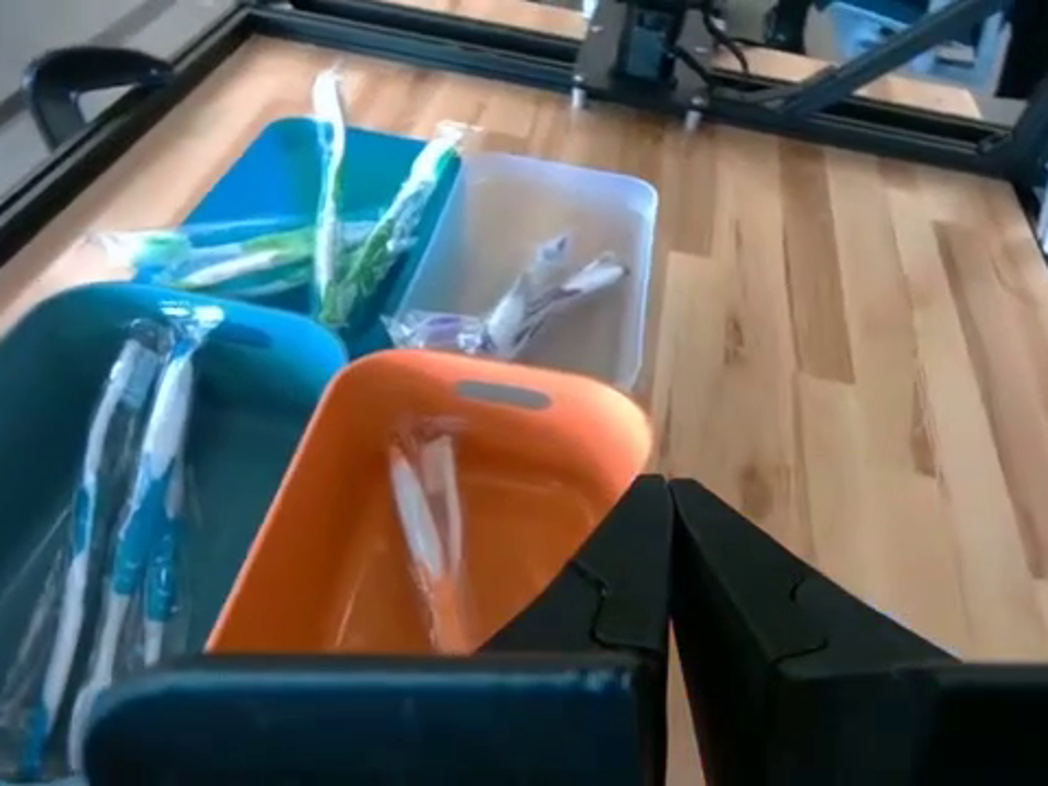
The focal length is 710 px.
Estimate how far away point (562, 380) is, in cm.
33.0
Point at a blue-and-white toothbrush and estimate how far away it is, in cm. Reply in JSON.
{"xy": [143, 352], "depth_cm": 33.6}
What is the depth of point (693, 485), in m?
0.103
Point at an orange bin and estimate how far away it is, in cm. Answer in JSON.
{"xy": [549, 433], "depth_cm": 35.1}
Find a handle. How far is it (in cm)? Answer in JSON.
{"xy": [75, 73], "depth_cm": 51.5}
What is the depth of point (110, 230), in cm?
46.2
